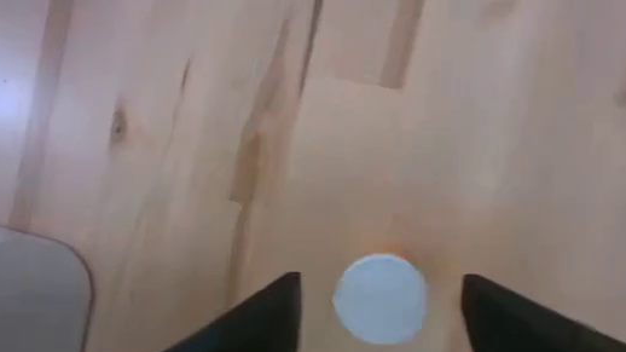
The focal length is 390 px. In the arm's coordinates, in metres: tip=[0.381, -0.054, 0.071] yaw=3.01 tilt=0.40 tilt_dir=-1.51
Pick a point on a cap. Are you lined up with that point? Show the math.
Cap: at (380, 298)
Going straight down, the gripper lands at: (383, 287)
Offset right in the image ≈ -0.002 m
Offset up in the image ≈ -0.003 m
Image right, in the arm's axes = (cos(yaw), sin(yaw)) = (cos(3.01), sin(3.01)) = (-0.991, 0.131)
Image up, in the arm's axes = (-sin(yaw), cos(yaw)) = (-0.131, -0.991)
Move = offset right * image right + offset up * image up = -0.002 * (-0.991, 0.131) + (-0.003) * (-0.131, -0.991) = (0.002, 0.003) m
Goal = tip + move = (0.381, -0.054) + (0.002, 0.003) = (0.383, -0.051) m
Distance to move = sqrt(0.002^2 + 0.003^2) = 0.004 m
Lined up (within 0.02 m)? 0.004 < 0.02, so yes
